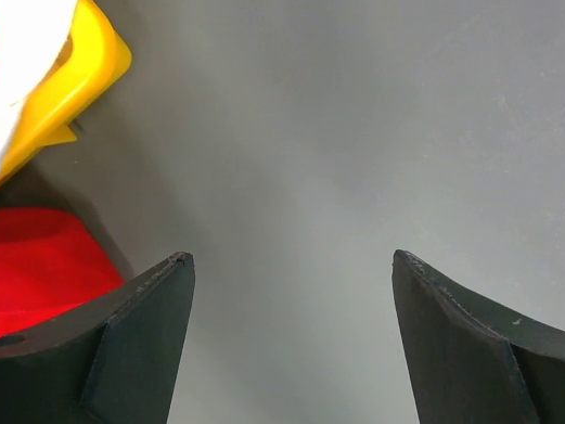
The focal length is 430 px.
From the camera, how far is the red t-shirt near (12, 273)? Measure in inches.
6.9 inches
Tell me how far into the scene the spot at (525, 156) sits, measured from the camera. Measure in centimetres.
20.7 centimetres
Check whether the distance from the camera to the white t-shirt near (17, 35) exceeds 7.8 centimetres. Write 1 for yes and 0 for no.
1
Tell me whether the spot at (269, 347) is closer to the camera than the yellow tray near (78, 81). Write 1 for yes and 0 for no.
0
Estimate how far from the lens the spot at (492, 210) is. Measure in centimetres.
21.5 centimetres
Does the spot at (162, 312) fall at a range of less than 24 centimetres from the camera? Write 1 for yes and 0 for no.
1
